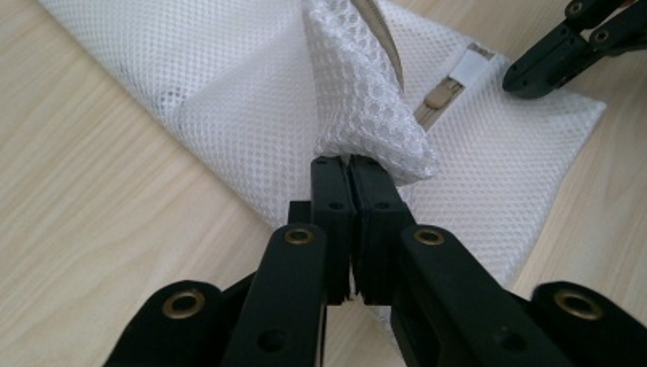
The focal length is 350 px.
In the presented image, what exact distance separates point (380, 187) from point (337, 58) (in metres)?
0.042

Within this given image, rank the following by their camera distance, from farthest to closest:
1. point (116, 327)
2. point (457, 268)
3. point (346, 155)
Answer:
1. point (116, 327)
2. point (346, 155)
3. point (457, 268)

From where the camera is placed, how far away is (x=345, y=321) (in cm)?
16.1

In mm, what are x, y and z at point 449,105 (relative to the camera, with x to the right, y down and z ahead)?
(74, -46, 205)

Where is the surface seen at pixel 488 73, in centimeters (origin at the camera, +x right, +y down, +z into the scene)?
(10.1, -6.7, 21.4)

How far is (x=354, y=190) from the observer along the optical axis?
0.323ft

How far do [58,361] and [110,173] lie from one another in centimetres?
9.2

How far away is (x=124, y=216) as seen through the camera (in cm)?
18.0

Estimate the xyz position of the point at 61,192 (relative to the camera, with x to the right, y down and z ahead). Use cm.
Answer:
(-14.0, 0.5, 18.4)

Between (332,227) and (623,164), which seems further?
(623,164)

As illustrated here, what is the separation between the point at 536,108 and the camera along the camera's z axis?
0.209 metres

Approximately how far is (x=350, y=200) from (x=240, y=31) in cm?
17.3

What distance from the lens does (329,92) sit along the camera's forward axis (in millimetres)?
115

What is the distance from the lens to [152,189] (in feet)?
0.609

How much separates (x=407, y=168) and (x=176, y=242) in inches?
4.94

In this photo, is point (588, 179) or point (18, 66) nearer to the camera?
point (588, 179)

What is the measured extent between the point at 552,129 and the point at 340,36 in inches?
6.34

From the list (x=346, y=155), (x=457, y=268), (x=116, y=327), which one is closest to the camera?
(x=457, y=268)

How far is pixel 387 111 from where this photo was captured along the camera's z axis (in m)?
0.103

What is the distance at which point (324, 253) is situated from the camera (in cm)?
7.0

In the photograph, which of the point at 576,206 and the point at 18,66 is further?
the point at 18,66

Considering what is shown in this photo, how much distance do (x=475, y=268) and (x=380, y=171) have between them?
0.147 feet

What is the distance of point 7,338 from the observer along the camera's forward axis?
0.515ft
